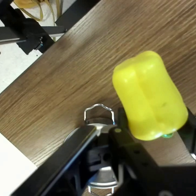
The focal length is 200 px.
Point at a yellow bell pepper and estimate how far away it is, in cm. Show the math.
Position in the image: (149, 95)
Edges: (131, 58), (165, 134)
Size in pixels = √((165 - 131)² + (134 - 58)²) = 83 px
True size ≈ 6.5 cm
Distance = focal length · true size / size in pixels = 200 · 6.5 / 83 = 15.7 cm
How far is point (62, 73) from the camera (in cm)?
26.0
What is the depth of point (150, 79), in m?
0.15
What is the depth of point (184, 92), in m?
0.25
